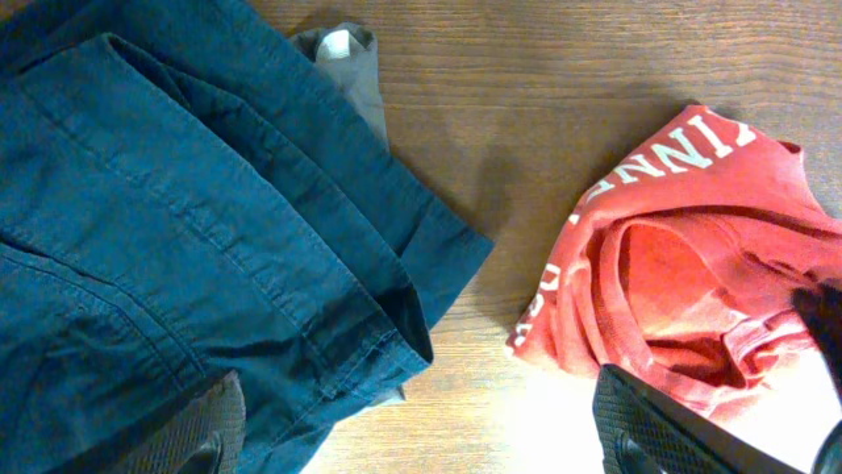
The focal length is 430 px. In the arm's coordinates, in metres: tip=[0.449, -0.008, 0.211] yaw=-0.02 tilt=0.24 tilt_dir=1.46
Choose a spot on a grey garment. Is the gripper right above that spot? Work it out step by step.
Grey garment: at (340, 53)
Spot straight below the gripper: (414, 230)
Error right in the picture ≈ -0.045 m
Error up in the picture ≈ 0.106 m
Picture right, in the arm's axes = (cos(yaw), sin(yaw)) = (cos(-0.02), sin(-0.02)) = (1.000, -0.020)
Picture up, in the arm's axes = (-sin(yaw), cos(yaw)) = (0.020, 1.000)
Move = error right × picture right + error up × picture up = -0.045 × (1.000, -0.020) + 0.106 × (0.020, 1.000) = (-0.043, 0.107) m
Target = tip + move = (0.449, -0.008) + (-0.043, 0.107) = (0.406, 0.099) m
Length of the move = √((-0.043)² + 0.107²) = 0.115 m
Lined up (within 0.02 m)? 0.115 ≥ 0.02, so no
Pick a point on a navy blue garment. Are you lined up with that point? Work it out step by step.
Navy blue garment: at (226, 241)
Spot straight below the gripper: (414, 230)
Error right in the picture ≈ -0.090 m
Error up in the picture ≈ 0.007 m (measured in the arm's xy plane; from this camera angle, the point appears below the landing spot)
Picture right, in the arm's axes = (cos(yaw), sin(yaw)) = (cos(-0.02), sin(-0.02)) = (1.000, -0.020)
Picture up, in the arm's axes = (-sin(yaw), cos(yaw)) = (0.020, 1.000)
Move = error right × picture right + error up × picture up = -0.090 × (1.000, -0.020) + 0.007 × (0.020, 1.000) = (-0.090, 0.009) m
Target = tip + move = (0.449, -0.008) + (-0.090, 0.009) = (0.359, 0.001) m
Length of the move = √((-0.090)² + 0.009²) = 0.090 m
Lined up (within 0.02 m)? 0.090 ≥ 0.02, so no
